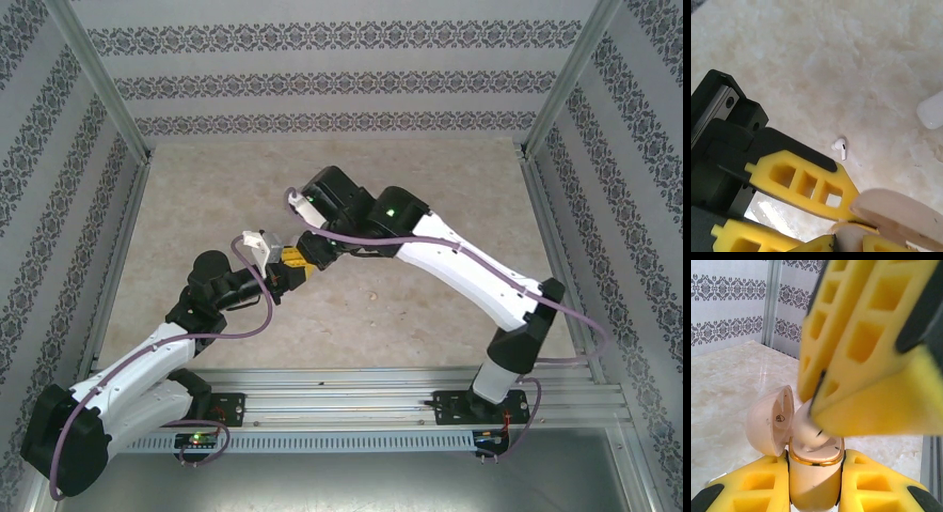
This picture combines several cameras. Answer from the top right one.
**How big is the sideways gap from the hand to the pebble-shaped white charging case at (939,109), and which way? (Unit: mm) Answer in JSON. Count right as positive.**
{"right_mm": 132}

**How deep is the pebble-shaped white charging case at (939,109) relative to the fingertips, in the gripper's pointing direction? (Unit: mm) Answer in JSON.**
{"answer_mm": 277}

